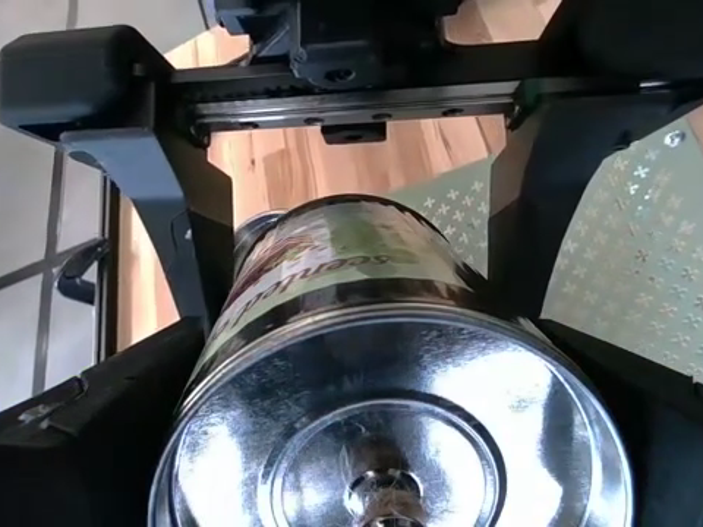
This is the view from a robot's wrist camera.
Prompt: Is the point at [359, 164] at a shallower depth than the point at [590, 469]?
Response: No.

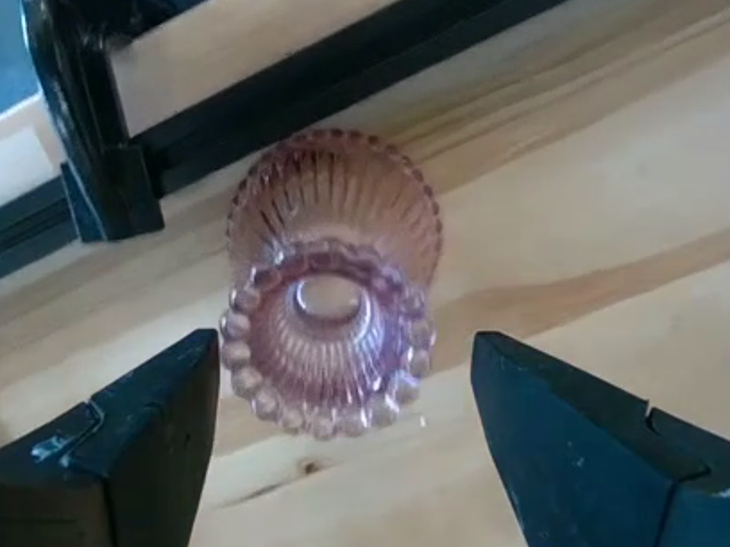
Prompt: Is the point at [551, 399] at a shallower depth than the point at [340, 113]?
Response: Yes.

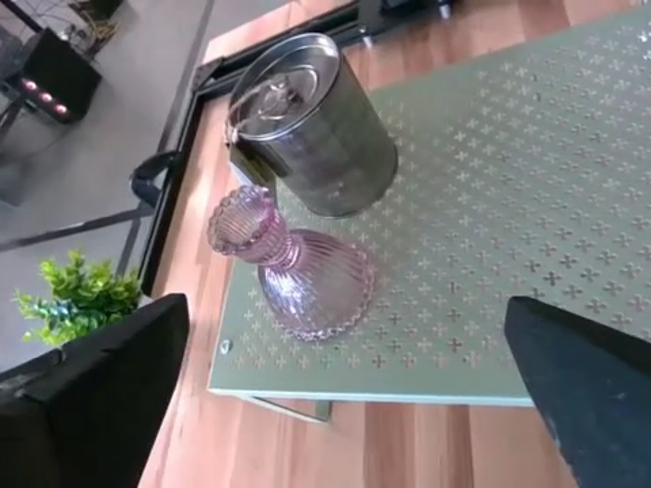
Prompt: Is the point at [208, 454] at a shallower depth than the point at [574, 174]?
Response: No.

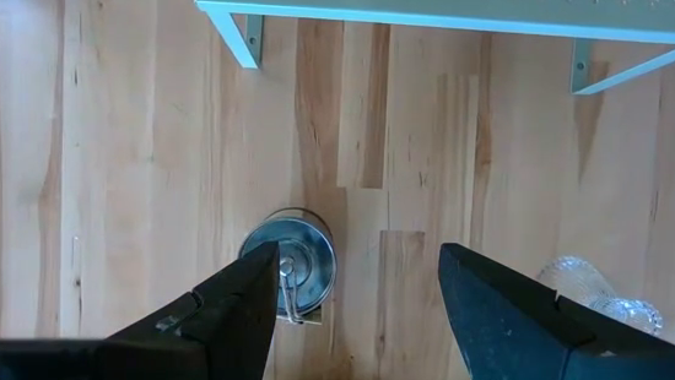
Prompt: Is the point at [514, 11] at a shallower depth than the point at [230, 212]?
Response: Yes.

